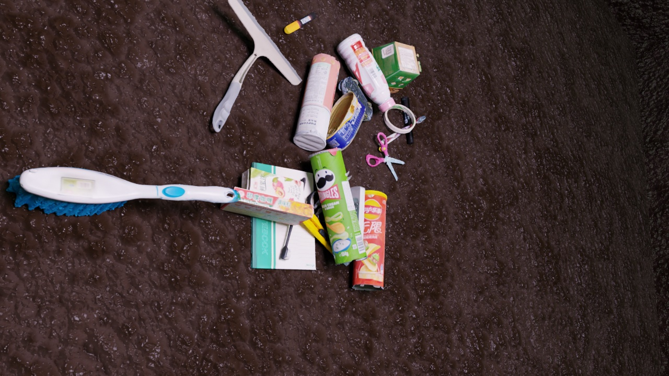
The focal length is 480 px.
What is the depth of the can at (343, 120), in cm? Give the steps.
Edges: (355, 95), (330, 147)
Real size across the line of sight ≈ 13.3 cm
Apparent size = √((355 - 330)² + (147 - 95)²) = 58 px
Depth = focal length × real size / apparent size = 480 × 13.3 / 58 = 110.1 cm
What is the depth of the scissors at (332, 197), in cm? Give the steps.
Edges: (327, 164), (342, 230)
Real size across the line of sight ≈ 15.1 cm
Apparent size = √((342 - 327)² + (230 - 164)²) = 68 px
Depth = focal length × real size / apparent size = 480 × 15.1 / 68 = 106.6 cm
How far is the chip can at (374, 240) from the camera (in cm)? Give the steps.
Edges: (372, 189), (367, 290)
Real size across the line of sight ≈ 22.5 cm
Apparent size = √((372 - 367)² + (290 - 189)²) = 101 px
Depth = focal length × real size / apparent size = 480 × 22.5 / 101 = 106.9 cm
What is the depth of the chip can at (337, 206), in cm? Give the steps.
Edges: (323, 150), (352, 261)
Real size across the line of sight ≈ 23.7 cm
Apparent size = √((352 - 323)² + (261 - 150)²) = 115 px
Depth = focal length × real size / apparent size = 480 × 23.7 / 115 = 98.9 cm
